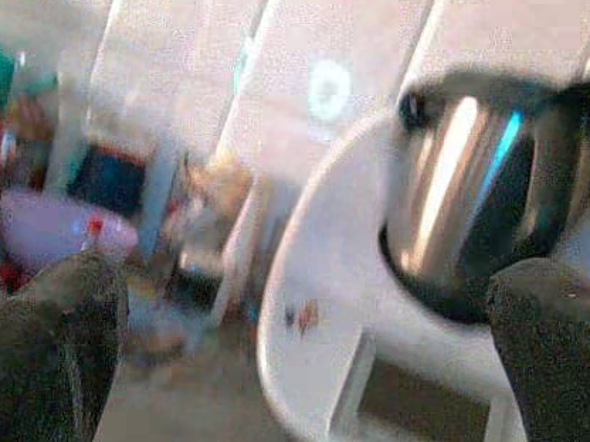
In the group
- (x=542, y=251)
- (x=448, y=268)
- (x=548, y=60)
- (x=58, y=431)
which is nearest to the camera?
(x=58, y=431)

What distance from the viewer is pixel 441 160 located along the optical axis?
488 millimetres

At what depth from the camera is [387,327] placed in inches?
17.72

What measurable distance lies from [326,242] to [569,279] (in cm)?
40.2

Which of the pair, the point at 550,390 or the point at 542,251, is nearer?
the point at 550,390

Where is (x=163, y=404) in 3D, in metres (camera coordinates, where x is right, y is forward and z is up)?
(-0.096, 0.406, -0.134)

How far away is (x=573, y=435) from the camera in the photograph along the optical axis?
0.075m

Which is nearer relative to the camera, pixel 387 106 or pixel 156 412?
pixel 156 412

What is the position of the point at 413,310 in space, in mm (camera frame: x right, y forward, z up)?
(95, 463, -73)

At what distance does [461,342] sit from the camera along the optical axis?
451 mm

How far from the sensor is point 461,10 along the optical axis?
678 millimetres

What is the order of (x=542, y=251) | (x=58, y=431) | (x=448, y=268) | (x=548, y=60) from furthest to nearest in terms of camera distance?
1. (x=548, y=60)
2. (x=448, y=268)
3. (x=542, y=251)
4. (x=58, y=431)

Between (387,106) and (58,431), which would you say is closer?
(58,431)

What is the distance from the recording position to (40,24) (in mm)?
723

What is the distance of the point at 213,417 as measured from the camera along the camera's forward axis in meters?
0.416

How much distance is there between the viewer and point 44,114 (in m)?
0.690

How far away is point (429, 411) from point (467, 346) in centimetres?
6.7

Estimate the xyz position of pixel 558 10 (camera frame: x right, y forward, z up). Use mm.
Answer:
(296, 669, 237)

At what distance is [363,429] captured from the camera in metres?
0.397

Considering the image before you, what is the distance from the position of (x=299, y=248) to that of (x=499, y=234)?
0.157m

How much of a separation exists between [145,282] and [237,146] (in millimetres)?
208

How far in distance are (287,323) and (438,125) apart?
21.5 centimetres

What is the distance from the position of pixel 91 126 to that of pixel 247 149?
0.197 meters
